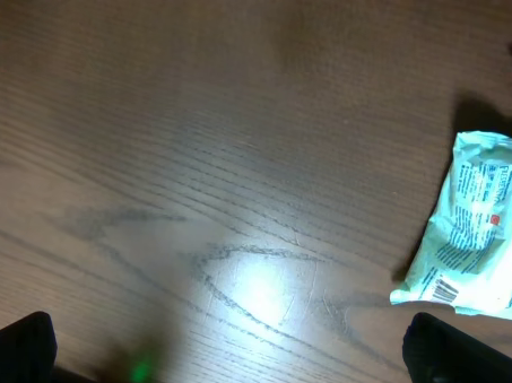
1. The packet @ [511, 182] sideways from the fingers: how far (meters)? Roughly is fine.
right 0.15 meters
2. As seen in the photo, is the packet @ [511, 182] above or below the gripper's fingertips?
above
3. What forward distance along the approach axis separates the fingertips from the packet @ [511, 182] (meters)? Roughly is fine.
0.11 meters
